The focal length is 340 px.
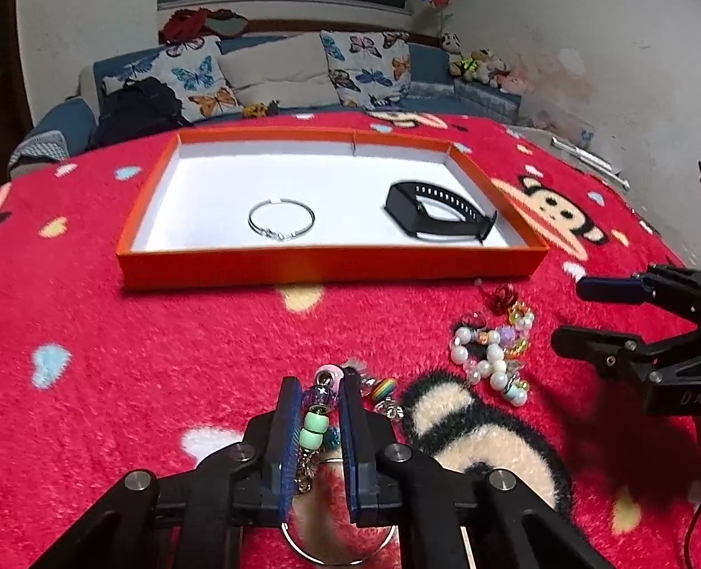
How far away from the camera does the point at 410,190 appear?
0.295 meters

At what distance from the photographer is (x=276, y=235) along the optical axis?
0.784 ft

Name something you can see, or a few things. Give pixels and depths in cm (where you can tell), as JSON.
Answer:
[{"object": "black wristband", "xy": [439, 213]}, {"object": "red blanket", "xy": [154, 344], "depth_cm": 16.5}, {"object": "thin silver bangle", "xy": [281, 221]}, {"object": "orange tray", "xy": [333, 266], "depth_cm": 20.5}, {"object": "charm bracelet", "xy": [316, 422]}]

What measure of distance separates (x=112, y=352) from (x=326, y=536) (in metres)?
0.147

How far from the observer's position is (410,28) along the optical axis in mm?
2376

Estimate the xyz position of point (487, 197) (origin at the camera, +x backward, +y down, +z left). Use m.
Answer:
(-0.313, -0.085, -0.135)

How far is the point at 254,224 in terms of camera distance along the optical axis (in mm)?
244

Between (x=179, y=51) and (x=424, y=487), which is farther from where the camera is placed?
(x=179, y=51)

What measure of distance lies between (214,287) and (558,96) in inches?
90.95

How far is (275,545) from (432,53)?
2624mm

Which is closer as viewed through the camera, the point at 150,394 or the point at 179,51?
the point at 150,394

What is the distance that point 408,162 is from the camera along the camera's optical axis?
36.5 centimetres

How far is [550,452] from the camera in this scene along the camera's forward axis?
0.489 feet

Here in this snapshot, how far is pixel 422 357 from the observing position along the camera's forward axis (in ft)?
0.606

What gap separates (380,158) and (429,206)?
0.094m

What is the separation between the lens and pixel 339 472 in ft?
0.440

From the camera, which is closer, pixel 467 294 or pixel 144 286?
pixel 144 286

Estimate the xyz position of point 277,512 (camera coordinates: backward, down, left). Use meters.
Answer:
(-0.065, 0.052, 0.016)
